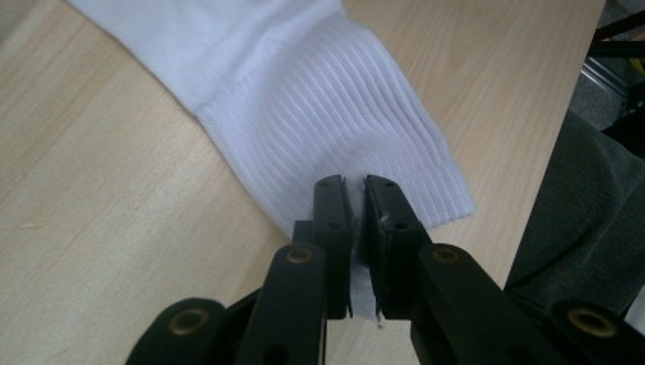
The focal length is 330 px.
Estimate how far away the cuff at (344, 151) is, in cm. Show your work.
Actual size ≈ 8.1 cm
Edge pixels: (263, 209), (417, 101)
Size in the image = √((417 − 263)² + (209 − 101)²) = 188 px
Depth = focal length × actual size / size in the image = 330 × 8.1 / 188 = 14.2 cm
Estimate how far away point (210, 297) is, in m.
0.122
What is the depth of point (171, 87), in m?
0.129
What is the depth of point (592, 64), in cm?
123.7
